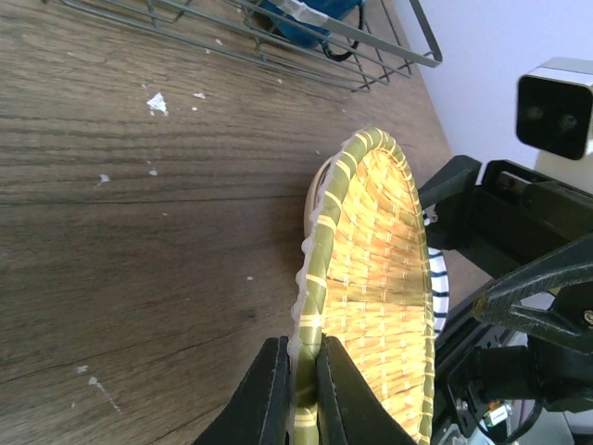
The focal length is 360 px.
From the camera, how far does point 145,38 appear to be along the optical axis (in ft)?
0.919

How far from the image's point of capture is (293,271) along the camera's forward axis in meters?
0.311

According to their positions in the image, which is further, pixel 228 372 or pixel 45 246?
pixel 228 372

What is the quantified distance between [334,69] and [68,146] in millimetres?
364

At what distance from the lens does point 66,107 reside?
220mm

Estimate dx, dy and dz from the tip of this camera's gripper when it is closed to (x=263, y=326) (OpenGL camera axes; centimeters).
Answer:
(-2.8, -4.1, -17.6)

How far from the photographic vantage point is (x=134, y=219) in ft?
0.749

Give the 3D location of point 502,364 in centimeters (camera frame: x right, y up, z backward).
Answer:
(24.3, -16.7, -43.2)

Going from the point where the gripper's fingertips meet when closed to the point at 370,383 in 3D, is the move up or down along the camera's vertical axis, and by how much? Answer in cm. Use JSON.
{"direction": "down", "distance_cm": 3.6}

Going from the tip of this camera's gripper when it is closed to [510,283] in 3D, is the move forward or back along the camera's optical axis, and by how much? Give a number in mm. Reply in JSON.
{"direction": "forward", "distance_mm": 62}

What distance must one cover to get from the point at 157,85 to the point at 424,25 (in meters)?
0.352

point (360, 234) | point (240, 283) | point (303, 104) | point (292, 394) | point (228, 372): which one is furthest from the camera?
point (303, 104)

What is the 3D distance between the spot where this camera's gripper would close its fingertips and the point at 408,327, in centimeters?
10.5

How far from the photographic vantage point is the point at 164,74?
281 millimetres

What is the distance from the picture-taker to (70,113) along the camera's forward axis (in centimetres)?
22.1

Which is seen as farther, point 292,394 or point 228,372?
point 228,372

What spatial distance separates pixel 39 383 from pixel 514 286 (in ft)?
0.730

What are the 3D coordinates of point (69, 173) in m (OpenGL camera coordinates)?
(-0.134, 0.030, -0.210)

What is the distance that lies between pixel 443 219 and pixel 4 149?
0.859ft

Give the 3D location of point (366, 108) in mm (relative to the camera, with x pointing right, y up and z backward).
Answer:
(94, 166, -514)

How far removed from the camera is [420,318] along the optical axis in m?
0.189

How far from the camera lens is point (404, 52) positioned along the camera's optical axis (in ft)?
1.195

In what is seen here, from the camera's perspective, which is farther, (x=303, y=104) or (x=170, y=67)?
(x=303, y=104)

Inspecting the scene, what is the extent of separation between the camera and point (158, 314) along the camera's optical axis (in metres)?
0.220

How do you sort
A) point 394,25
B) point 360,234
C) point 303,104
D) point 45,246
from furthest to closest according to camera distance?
1. point 394,25
2. point 303,104
3. point 45,246
4. point 360,234

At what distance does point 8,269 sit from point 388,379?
19.2 centimetres

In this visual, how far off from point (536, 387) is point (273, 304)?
327 mm
